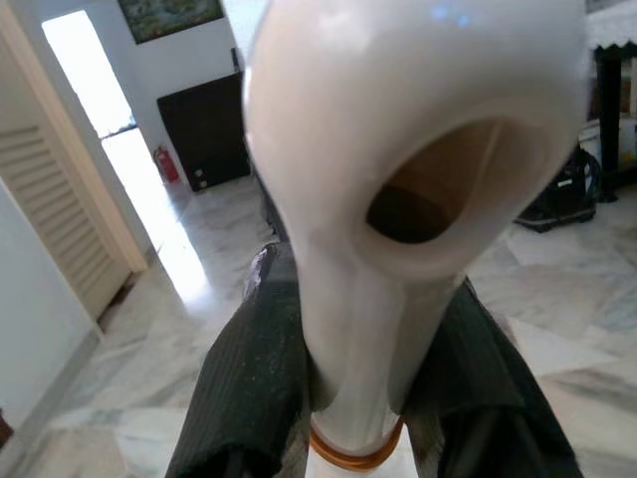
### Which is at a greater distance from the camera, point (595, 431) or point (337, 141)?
Point (595, 431)

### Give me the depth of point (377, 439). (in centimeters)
8.5 centimetres

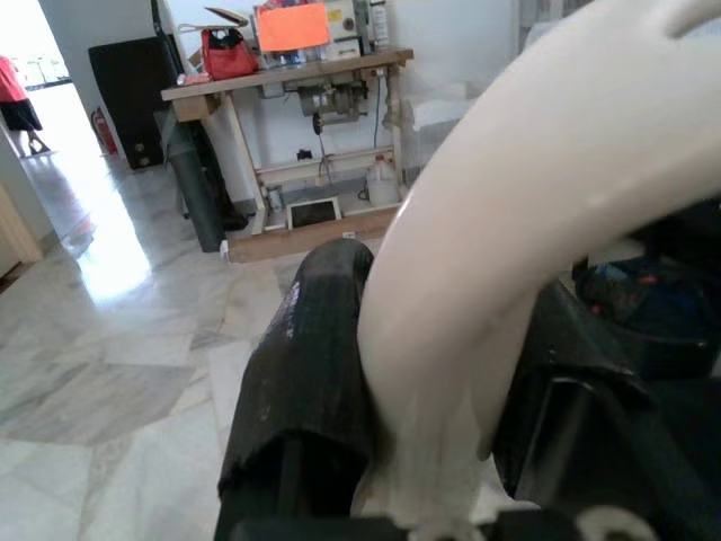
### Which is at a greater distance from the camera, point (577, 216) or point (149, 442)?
Point (149, 442)

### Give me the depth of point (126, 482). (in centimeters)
104.3 centimetres

